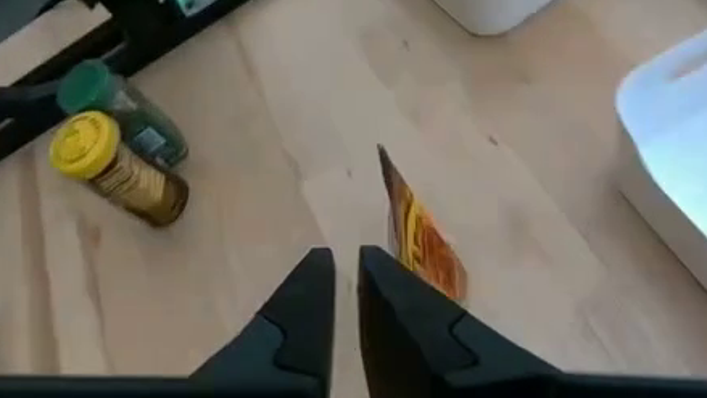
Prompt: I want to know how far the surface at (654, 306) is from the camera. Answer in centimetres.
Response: Somewhere near 30.2 cm.

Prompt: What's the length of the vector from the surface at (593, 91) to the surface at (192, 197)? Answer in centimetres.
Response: Just about 30.4 cm.

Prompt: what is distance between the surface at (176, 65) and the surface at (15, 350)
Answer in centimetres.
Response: It's about 29.0 cm.

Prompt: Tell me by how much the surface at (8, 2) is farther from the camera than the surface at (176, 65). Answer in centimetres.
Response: 165.5 cm more distance.

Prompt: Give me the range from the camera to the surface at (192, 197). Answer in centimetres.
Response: Around 41.8 cm.

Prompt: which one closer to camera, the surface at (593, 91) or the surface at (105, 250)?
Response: The surface at (593, 91) sits closer.

